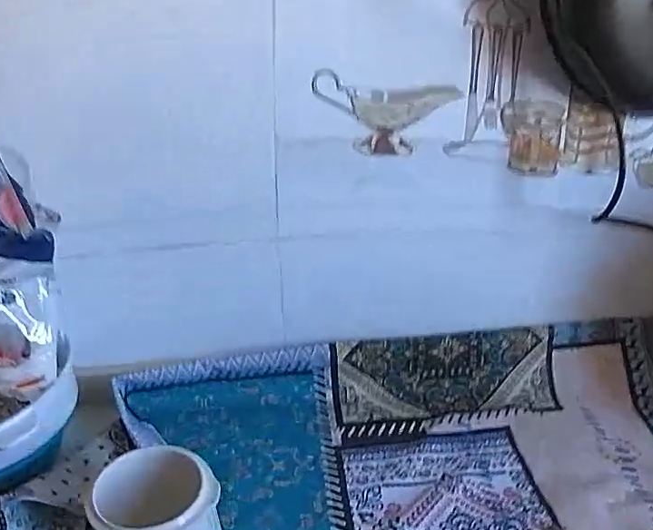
The distance from the camera to the point at (374, 205) is 525 millimeters.
In this image, the depth of the point at (593, 171) is roughly 516 millimeters.
The vector from the point at (444, 102) to the point at (593, 171) has a length of 170 millimeters.
